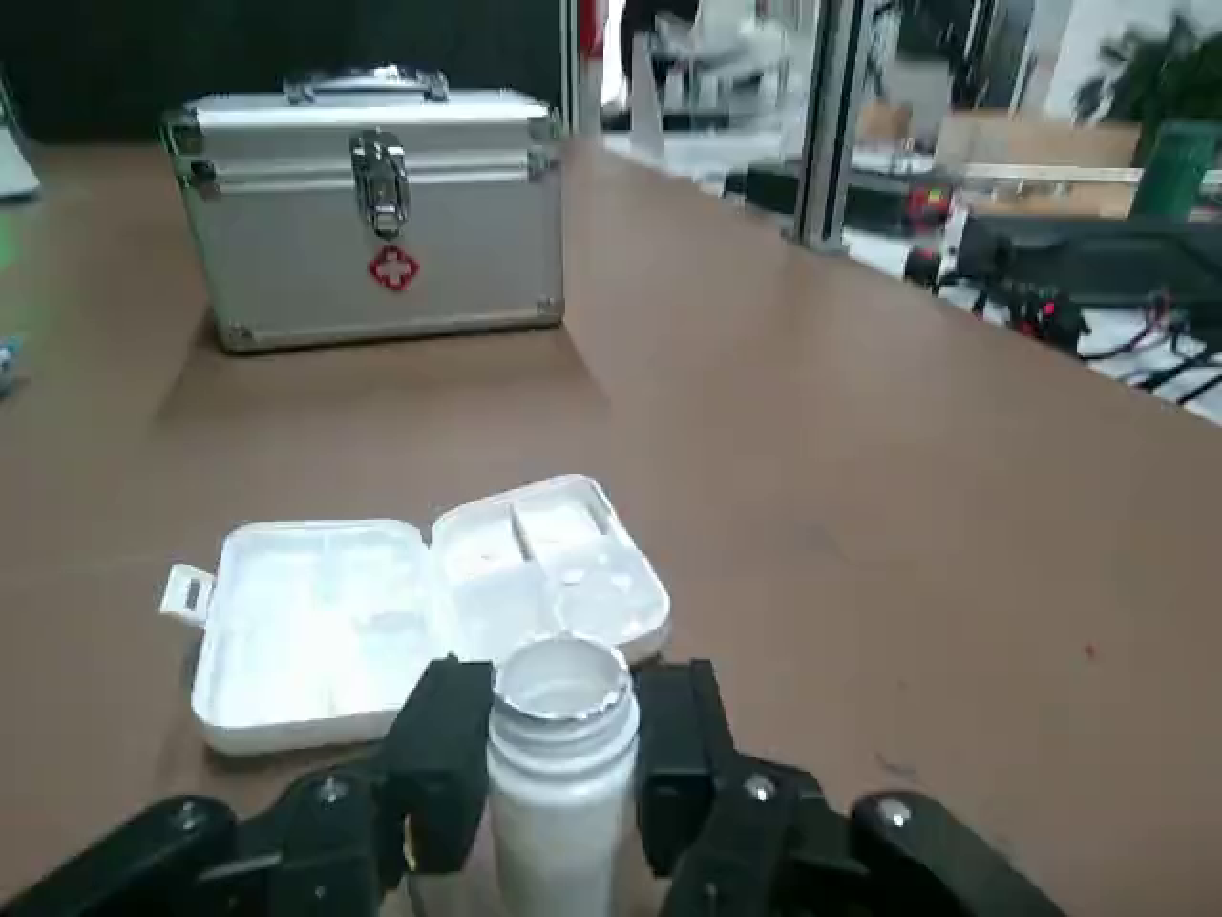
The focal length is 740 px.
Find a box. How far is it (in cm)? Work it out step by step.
Position in the image: (379, 201)
Opposite edges: (189, 220), (560, 188)
Apparent size = √((560 - 189)² + (220 - 188)²) = 372 px
True size ≈ 24.3 cm
Depth = focal length · true size / apparent size = 740 · 24.3 / 372 = 48.3 cm
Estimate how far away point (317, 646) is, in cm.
25.2
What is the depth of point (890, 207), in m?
0.868
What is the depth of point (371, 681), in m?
0.240
